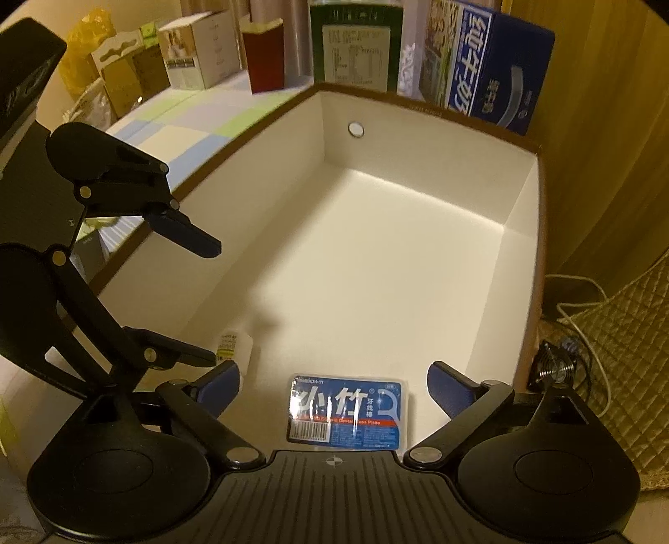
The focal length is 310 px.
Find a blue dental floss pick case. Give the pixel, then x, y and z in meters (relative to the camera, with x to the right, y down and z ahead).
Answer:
(349,414), at (0.011, 0.082, 0.196)

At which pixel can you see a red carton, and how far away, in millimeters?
(264, 55), 459 millimeters

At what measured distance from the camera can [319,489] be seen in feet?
0.159

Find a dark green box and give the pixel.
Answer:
[356,46]

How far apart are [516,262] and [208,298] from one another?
0.270 m

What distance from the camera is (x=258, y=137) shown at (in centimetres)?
24.9

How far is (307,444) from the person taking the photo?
18.8cm

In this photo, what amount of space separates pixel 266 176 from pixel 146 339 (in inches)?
8.14

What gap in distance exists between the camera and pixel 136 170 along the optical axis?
145mm

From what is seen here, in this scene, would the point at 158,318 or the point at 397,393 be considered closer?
the point at 397,393

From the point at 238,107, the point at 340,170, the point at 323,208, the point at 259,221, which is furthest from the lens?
the point at 238,107

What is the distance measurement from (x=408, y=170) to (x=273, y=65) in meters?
0.388

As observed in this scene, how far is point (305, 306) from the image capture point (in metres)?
0.277

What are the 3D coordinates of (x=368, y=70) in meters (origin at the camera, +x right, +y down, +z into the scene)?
(0.052, -0.315, 0.369)

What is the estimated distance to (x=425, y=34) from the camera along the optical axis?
42.0 cm

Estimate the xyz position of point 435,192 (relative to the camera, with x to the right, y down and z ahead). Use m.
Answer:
(0.119, -0.113, 0.337)

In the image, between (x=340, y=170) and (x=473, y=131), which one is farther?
(x=340, y=170)

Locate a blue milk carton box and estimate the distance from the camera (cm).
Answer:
(489, 63), 25.6 cm

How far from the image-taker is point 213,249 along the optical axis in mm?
196

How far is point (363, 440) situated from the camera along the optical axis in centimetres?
18.7

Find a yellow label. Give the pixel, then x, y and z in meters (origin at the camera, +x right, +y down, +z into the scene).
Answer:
(230,344), at (-0.078, 0.041, 0.229)

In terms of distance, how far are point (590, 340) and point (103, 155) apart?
803 mm
